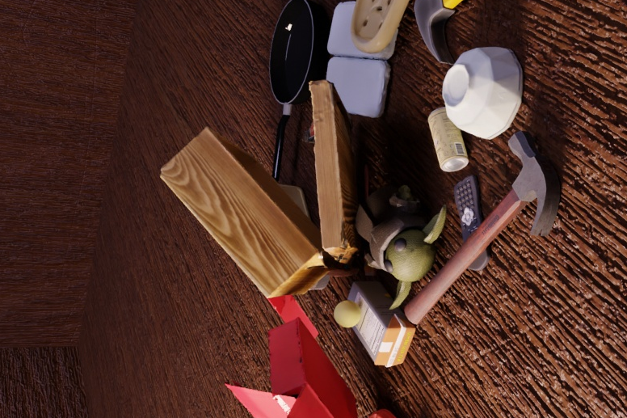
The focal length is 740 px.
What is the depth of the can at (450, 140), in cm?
98.7
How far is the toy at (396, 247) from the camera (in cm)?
104.8
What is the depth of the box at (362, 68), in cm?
123.1
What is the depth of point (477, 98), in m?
0.895
